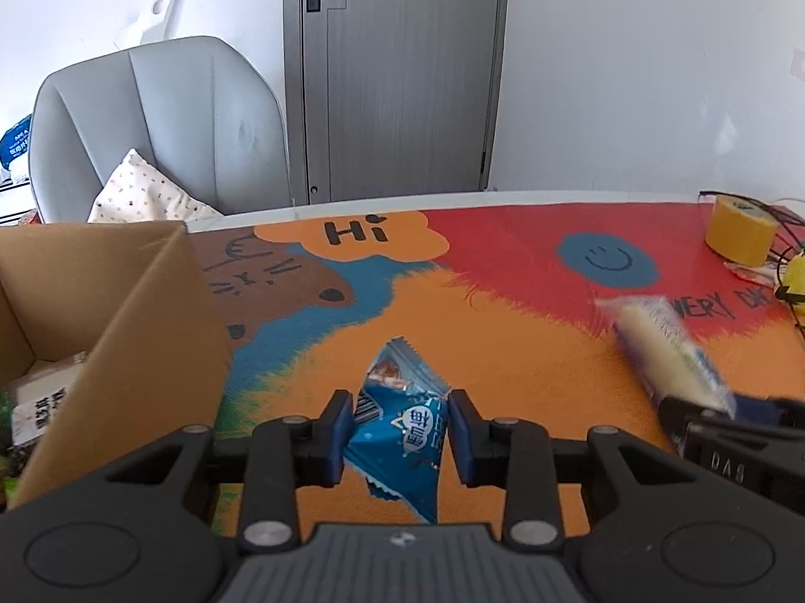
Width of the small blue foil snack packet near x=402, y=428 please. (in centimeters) 2.6 centimeters, roughly.
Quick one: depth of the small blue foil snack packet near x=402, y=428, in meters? The camera is 0.125 meters from the small blue foil snack packet near x=402, y=428.
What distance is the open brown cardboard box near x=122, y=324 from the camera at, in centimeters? About 12.6 centimeters from the camera.
